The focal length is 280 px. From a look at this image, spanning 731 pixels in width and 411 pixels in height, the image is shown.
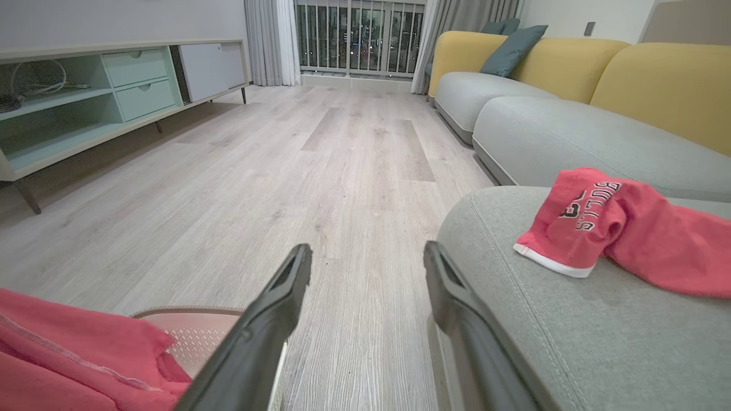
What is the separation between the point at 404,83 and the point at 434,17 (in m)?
0.824

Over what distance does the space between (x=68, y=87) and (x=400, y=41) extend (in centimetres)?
369.8

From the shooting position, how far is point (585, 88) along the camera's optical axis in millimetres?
1630

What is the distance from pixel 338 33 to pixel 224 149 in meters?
2.976

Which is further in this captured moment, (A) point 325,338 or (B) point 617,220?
(A) point 325,338

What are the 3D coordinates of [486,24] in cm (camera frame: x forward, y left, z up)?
(344.9, -149.1, 223.6)

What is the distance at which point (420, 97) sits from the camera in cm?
350.2

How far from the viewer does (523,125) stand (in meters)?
1.160

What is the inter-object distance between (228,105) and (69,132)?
5.091ft

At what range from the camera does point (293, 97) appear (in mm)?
3099

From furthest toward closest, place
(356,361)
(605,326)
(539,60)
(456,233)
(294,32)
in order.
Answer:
(294,32), (539,60), (356,361), (456,233), (605,326)

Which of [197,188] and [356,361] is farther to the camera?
[197,188]

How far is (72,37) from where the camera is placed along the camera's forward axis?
1295 mm

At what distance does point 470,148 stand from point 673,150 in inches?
44.89

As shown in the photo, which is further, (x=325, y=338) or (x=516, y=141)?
(x=516, y=141)

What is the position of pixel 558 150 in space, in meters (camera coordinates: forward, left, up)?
(0.913, -0.625, 0.180)

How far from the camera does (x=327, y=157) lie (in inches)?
63.28

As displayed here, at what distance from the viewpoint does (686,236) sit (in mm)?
277

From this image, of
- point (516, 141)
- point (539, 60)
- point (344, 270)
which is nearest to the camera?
point (344, 270)

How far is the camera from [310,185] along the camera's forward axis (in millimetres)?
1295

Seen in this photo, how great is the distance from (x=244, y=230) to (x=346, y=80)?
3402mm

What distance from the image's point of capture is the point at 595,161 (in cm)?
76.7

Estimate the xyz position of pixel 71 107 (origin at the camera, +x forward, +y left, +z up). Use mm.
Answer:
(1293, 1396, 472)
